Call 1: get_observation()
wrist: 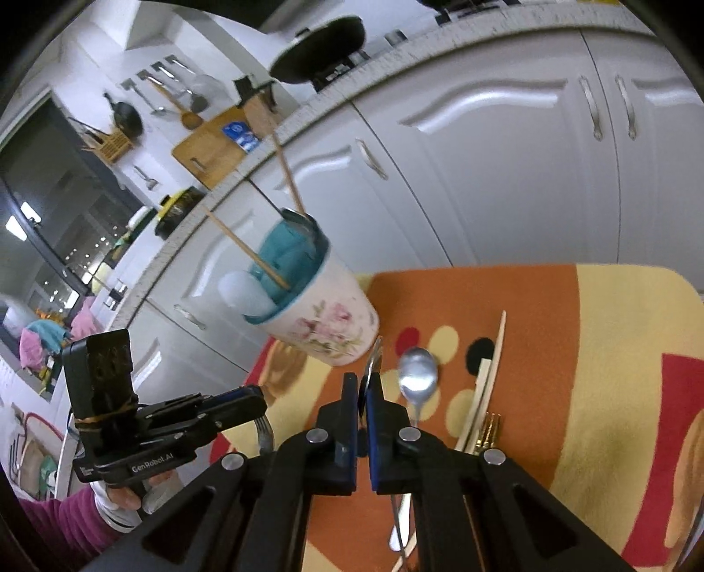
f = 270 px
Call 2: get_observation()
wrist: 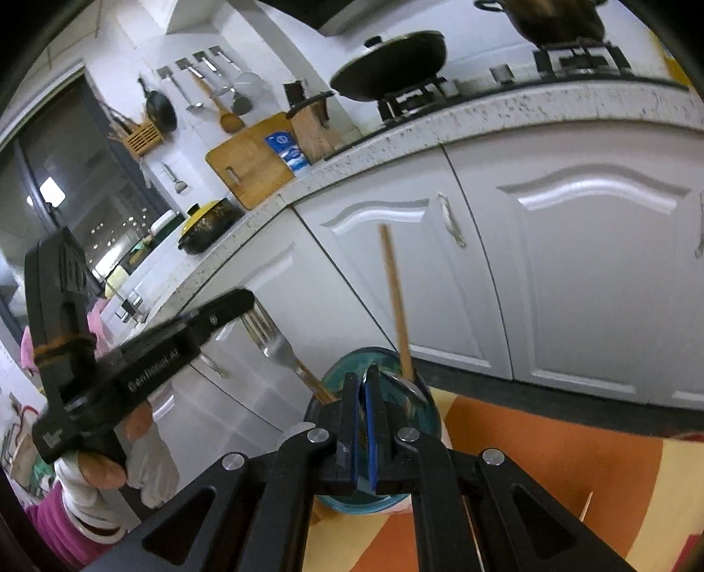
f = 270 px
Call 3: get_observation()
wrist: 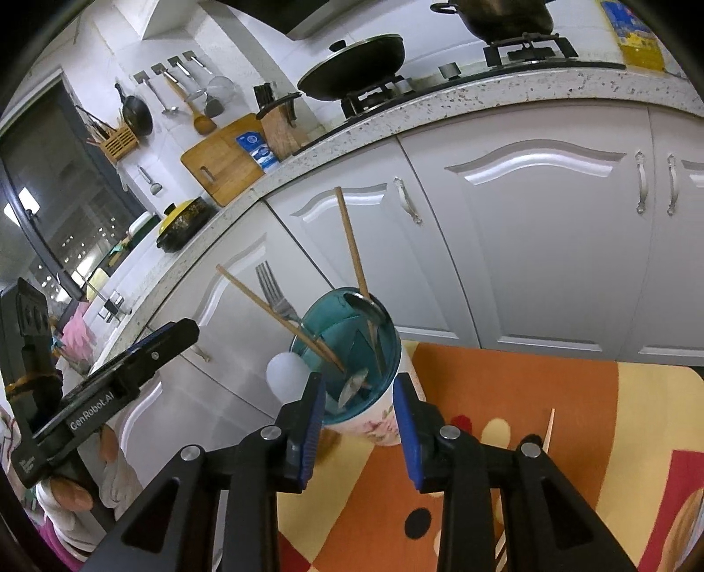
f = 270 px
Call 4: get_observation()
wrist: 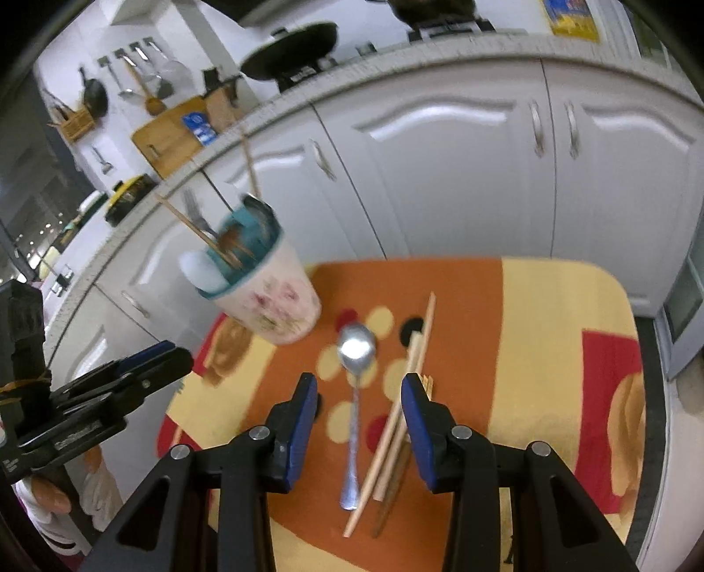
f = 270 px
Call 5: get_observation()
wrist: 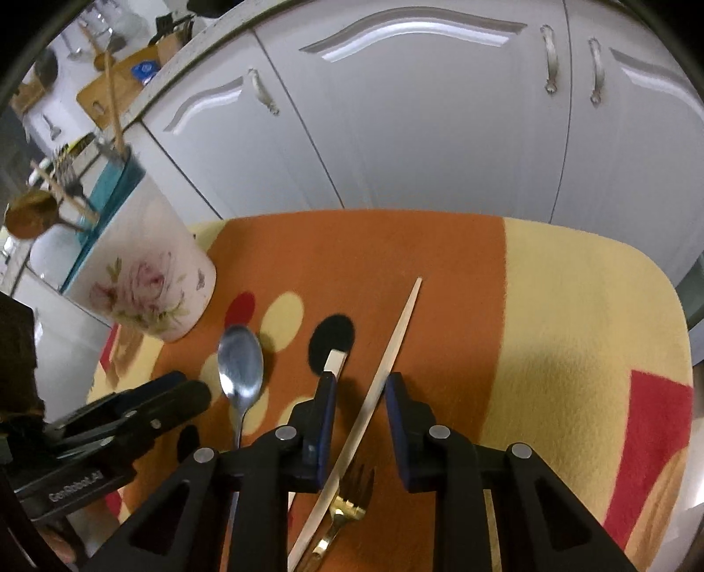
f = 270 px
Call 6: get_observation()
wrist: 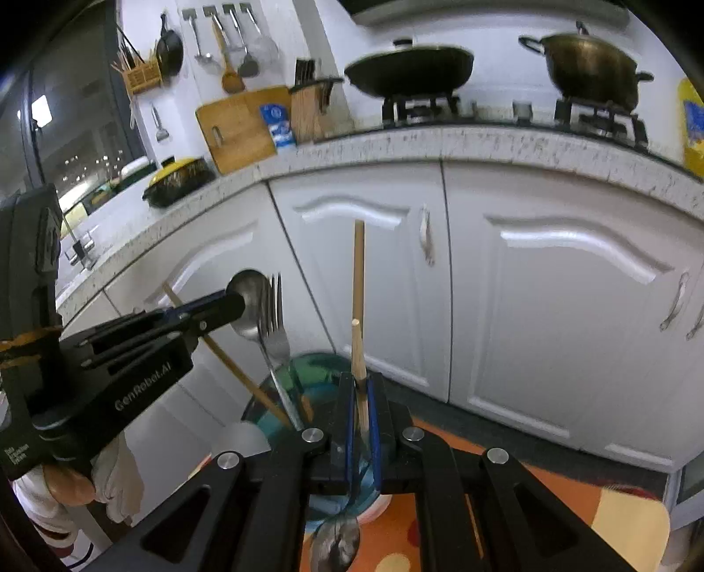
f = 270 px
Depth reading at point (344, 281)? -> about 0.678 m
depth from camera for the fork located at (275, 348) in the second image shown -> about 0.196 m
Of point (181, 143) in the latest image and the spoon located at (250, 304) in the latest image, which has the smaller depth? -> the spoon located at (250, 304) in the latest image
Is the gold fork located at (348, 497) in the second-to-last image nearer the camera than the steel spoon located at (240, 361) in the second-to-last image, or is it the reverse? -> the gold fork
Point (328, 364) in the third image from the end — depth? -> about 0.285 m
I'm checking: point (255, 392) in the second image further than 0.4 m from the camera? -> yep
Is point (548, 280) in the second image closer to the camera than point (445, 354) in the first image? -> nope
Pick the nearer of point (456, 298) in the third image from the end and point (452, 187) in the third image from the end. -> point (456, 298) in the third image from the end
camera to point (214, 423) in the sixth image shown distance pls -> about 0.654 m
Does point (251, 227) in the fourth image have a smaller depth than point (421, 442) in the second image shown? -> nope
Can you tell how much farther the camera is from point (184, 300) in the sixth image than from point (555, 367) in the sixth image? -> about 0.112 m
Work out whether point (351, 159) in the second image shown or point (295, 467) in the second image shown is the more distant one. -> point (351, 159) in the second image shown
